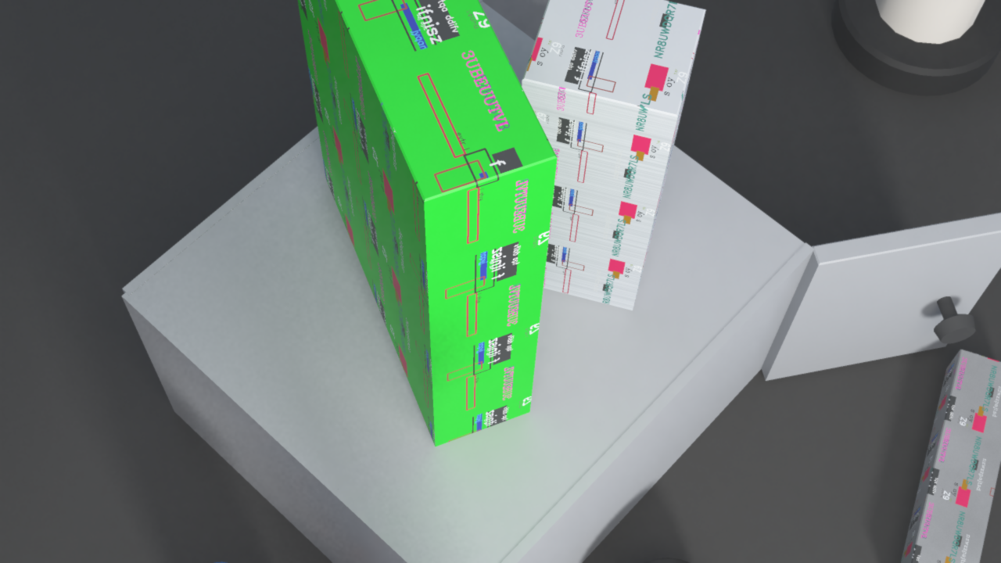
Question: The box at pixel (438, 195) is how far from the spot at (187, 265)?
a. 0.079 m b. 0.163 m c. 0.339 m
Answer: c. 0.339 m

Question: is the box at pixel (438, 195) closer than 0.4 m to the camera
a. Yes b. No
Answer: b. No

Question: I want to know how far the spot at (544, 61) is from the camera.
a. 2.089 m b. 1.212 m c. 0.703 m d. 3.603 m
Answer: c. 0.703 m

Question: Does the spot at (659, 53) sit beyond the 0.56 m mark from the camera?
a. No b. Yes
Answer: b. Yes

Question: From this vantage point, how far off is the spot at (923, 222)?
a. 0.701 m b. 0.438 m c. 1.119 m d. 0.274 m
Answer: c. 1.119 m

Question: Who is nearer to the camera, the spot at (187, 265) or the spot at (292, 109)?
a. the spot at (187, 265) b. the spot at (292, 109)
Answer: a. the spot at (187, 265)

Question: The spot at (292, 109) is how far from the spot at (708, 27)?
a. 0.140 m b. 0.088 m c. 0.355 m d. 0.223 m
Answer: c. 0.355 m

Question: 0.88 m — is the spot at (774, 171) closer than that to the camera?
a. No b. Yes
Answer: a. No

